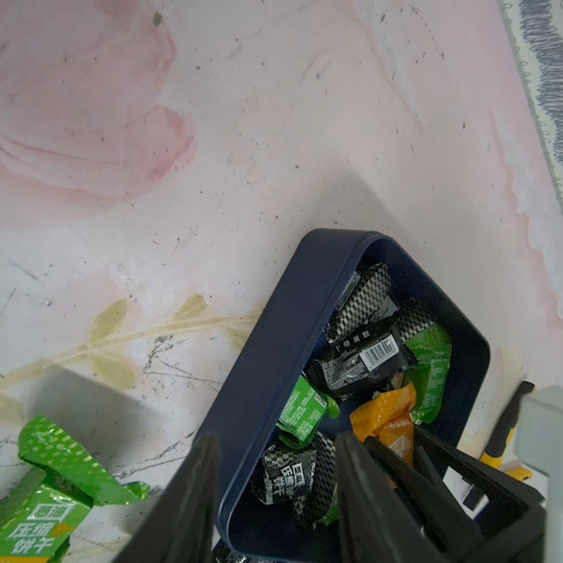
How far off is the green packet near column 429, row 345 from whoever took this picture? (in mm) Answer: 275
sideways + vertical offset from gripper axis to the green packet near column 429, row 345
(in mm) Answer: right by 132 and down by 87
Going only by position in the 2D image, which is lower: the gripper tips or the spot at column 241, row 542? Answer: the spot at column 241, row 542
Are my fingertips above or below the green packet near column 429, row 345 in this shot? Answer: below
